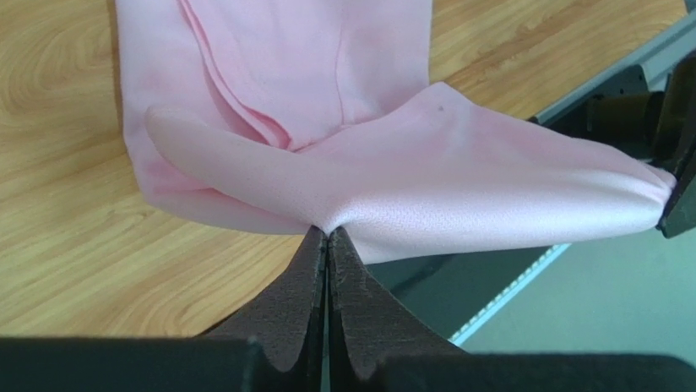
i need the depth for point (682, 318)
Roughly 650 millimeters from the viewpoint.
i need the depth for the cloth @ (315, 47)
Roughly 367 millimeters from the viewpoint.
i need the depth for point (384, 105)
Roughly 395 millimeters from the viewpoint.
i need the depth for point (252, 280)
Roughly 354 millimeters from the viewpoint.
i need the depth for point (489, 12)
Roughly 464 millimeters from the viewpoint.
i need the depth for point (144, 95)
Roughly 304 millimeters from the viewpoint.
